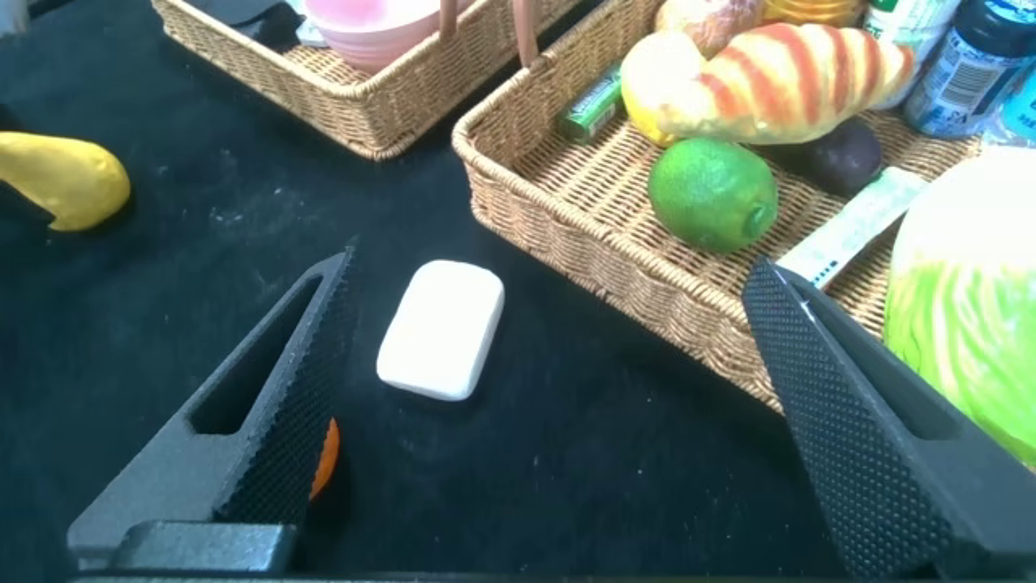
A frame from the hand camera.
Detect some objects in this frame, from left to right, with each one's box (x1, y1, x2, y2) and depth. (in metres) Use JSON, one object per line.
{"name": "yellow squash", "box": [0, 131, 131, 232], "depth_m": 0.401}
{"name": "wicker basket", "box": [152, 0, 580, 160], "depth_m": 0.400}
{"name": "white soap bar", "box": [377, 261, 503, 402], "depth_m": 0.314}
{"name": "wicker basket", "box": [453, 0, 978, 410], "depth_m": 0.376}
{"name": "yellow lemon", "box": [622, 31, 706, 147], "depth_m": 0.356}
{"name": "green lime", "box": [648, 138, 779, 253], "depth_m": 0.290}
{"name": "bread loaf", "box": [659, 23, 913, 144], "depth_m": 0.292}
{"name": "purple eggplant", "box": [758, 118, 882, 198], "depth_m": 0.326}
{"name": "green cabbage", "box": [884, 149, 1036, 465], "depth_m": 0.231}
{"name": "blue bottle", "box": [903, 0, 1036, 139], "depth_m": 0.311}

